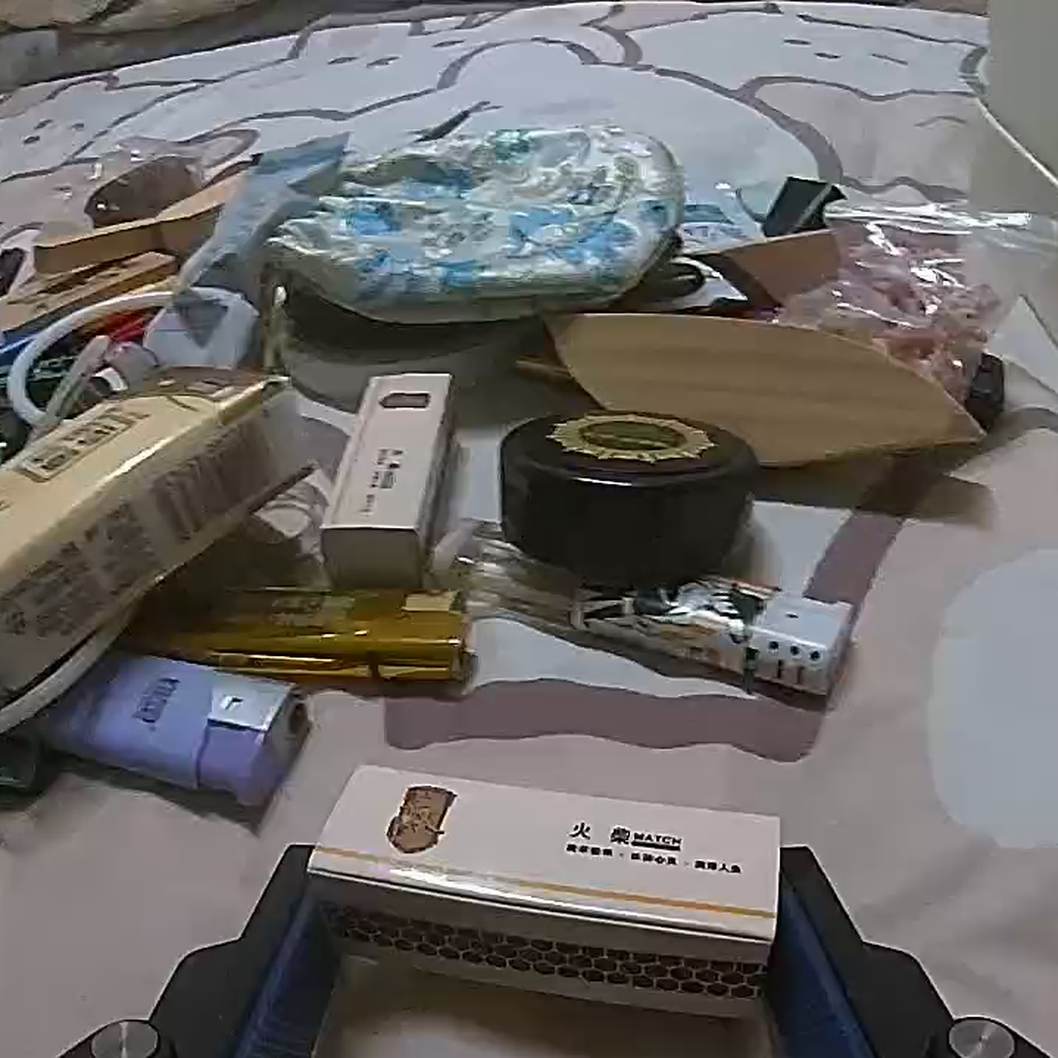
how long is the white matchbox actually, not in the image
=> 5.4 cm
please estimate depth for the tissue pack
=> 14.7 cm
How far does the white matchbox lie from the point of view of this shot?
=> 9.9 cm
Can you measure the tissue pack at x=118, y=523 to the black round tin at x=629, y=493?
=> 8.9 cm
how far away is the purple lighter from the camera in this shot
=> 14.7 cm
